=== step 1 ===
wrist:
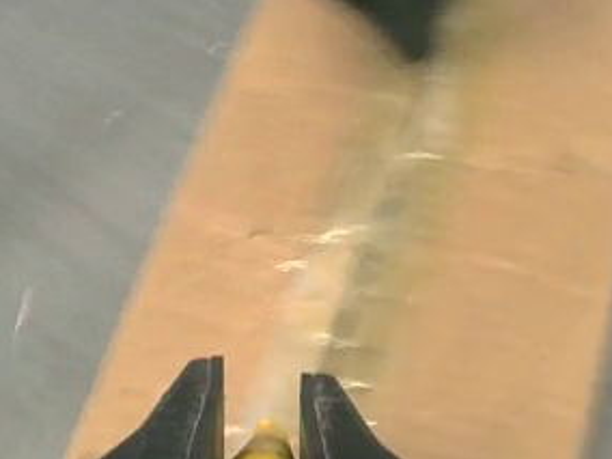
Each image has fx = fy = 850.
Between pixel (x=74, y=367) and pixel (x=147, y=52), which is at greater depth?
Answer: pixel (x=147, y=52)
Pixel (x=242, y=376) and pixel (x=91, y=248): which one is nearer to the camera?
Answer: pixel (x=242, y=376)
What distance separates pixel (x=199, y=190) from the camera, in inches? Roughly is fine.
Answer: about 13 in
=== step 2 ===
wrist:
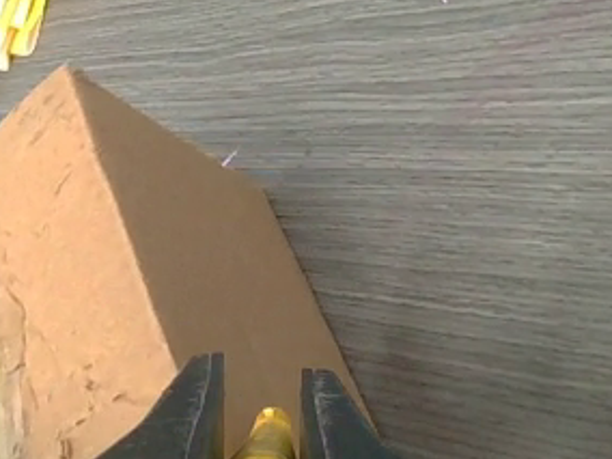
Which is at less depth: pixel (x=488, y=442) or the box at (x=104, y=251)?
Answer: the box at (x=104, y=251)
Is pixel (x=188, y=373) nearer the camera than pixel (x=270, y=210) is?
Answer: yes
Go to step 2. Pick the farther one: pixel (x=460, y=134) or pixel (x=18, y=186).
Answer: pixel (x=460, y=134)
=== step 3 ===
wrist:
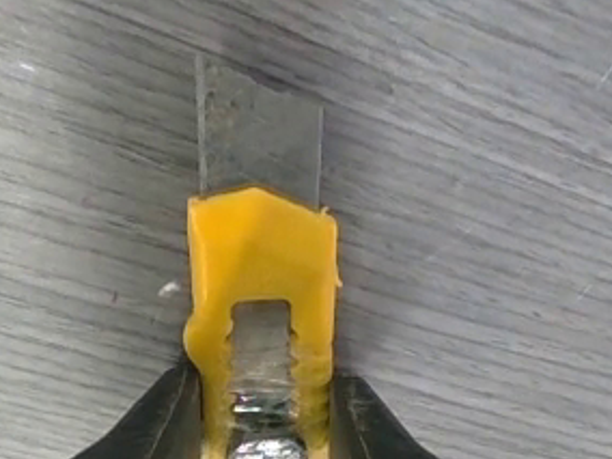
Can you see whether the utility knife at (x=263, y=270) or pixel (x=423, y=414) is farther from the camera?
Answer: pixel (x=423, y=414)
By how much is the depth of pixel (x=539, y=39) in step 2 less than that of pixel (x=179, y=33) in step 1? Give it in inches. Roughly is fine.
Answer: 9 in
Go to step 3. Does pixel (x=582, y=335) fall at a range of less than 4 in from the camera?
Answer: no
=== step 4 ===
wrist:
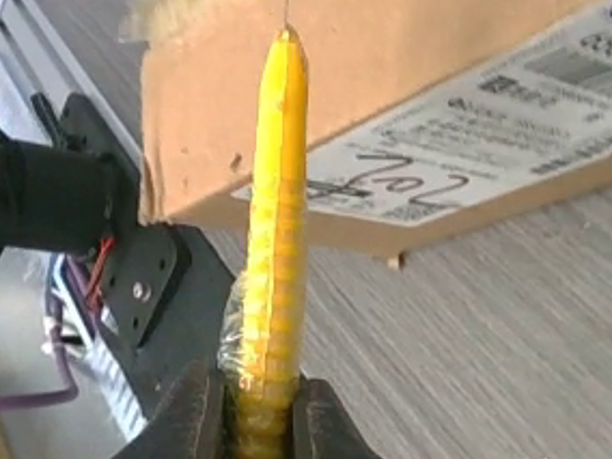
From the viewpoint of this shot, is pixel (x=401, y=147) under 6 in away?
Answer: no
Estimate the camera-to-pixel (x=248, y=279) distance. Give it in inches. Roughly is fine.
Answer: about 5 in
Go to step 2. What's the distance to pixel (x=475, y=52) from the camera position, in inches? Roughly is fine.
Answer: about 11 in
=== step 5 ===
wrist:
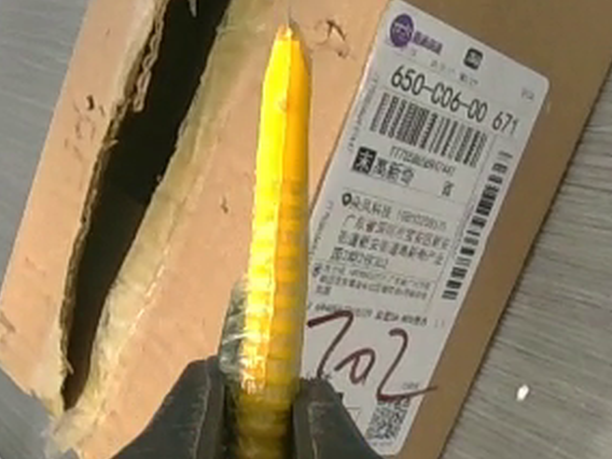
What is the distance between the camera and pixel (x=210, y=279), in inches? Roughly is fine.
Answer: about 10 in
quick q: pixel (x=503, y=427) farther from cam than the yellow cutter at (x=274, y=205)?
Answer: yes
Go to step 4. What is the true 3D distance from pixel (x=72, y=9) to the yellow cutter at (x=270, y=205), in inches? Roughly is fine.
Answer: about 21 in
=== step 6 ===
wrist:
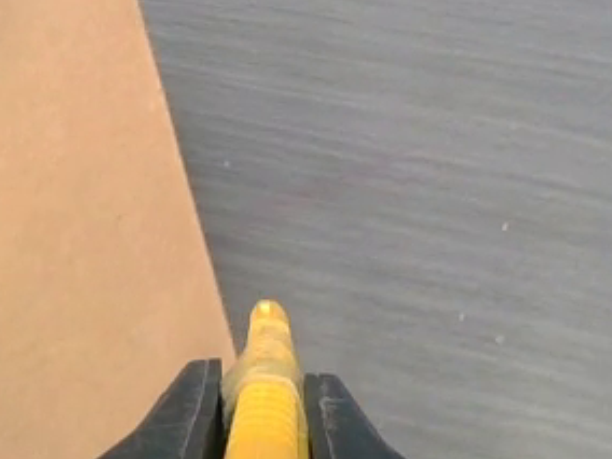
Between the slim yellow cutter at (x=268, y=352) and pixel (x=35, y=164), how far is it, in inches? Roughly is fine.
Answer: about 7 in
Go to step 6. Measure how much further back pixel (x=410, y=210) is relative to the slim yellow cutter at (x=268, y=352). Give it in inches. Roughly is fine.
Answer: about 13 in
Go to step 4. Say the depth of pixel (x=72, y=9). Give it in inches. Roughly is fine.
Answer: about 24 in
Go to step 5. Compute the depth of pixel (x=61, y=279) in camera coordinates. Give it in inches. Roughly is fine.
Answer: about 12 in
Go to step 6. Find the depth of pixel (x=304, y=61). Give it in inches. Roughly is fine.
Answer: about 20 in
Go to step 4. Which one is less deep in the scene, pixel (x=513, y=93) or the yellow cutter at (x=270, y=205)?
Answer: the yellow cutter at (x=270, y=205)
